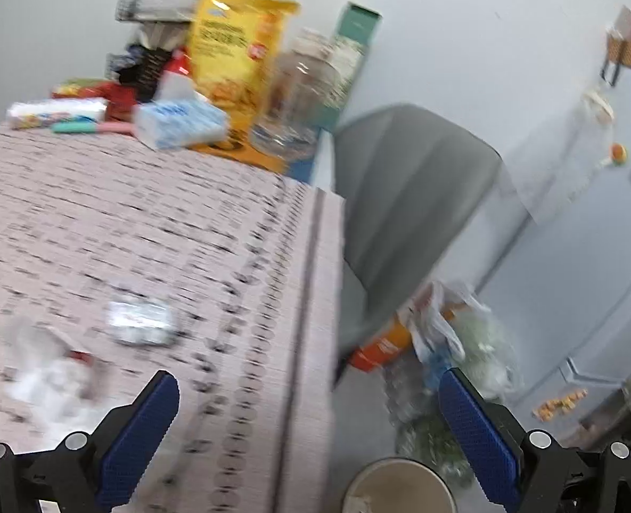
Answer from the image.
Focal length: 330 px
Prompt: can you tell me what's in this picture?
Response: a robot gripper with two blue-padded fingers is over a table with a patterned cloth and assorted packets and a bottle at the back, with a grey chair, some bags and a bin beyond it.

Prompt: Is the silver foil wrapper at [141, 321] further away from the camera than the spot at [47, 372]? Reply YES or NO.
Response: YES

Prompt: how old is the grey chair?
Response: i can't tell the chair's age from a photo.

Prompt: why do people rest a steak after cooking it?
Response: resting lets the juices settle back into the meat so fewer run out when you cut it.

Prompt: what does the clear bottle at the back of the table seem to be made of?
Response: it looks like clear plastic, though it could be glass.

